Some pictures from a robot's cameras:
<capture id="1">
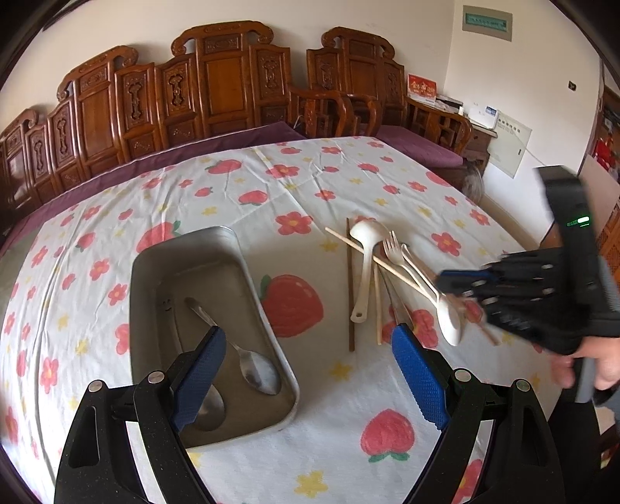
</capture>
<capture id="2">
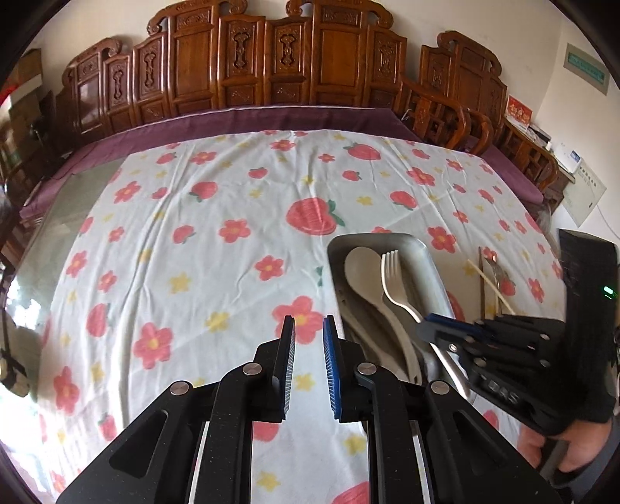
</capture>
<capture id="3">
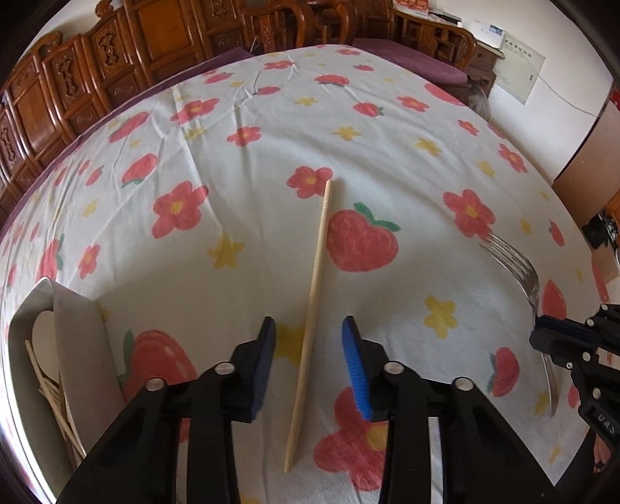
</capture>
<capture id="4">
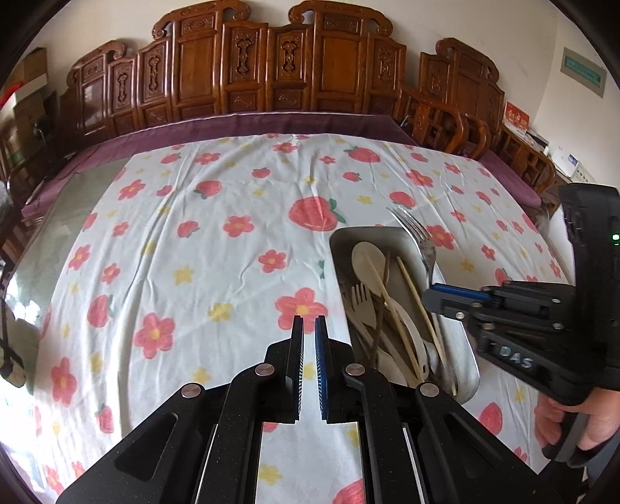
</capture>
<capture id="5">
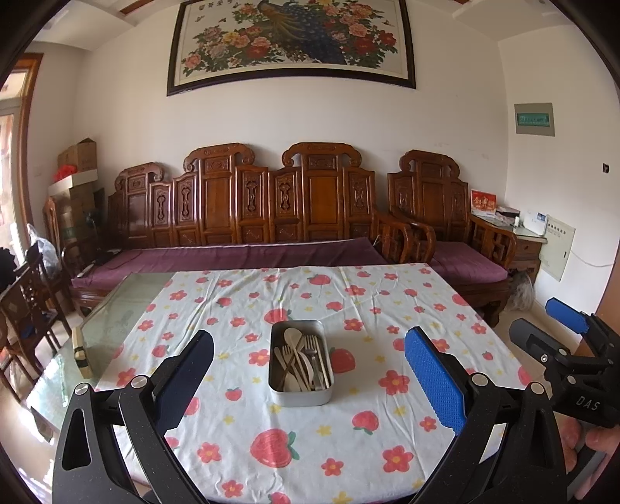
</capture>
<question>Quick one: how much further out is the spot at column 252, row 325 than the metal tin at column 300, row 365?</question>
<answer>14.9 centimeters</answer>
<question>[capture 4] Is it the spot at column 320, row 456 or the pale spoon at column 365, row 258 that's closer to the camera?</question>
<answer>the spot at column 320, row 456</answer>
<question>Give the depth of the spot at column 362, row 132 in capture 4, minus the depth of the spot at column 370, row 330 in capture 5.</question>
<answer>25.2 centimeters</answer>
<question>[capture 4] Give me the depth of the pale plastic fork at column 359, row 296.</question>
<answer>25.4 centimeters</answer>
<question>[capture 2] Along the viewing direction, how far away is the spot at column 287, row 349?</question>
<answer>9.4 centimeters</answer>
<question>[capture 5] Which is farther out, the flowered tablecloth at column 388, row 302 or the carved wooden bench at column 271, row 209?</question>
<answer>the carved wooden bench</answer>
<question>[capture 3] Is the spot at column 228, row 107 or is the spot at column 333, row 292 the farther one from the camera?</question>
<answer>the spot at column 228, row 107</answer>
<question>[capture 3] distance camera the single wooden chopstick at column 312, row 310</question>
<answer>13.3 centimeters</answer>
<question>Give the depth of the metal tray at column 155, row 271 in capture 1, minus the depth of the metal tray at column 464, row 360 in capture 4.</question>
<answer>5.2 centimeters</answer>
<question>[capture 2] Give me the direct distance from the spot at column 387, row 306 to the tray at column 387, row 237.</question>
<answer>8.0 centimeters</answer>
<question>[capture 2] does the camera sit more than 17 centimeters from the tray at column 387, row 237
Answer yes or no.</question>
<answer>yes</answer>
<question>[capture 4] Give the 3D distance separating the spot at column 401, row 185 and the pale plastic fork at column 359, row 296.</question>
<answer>29.0 centimeters</answer>
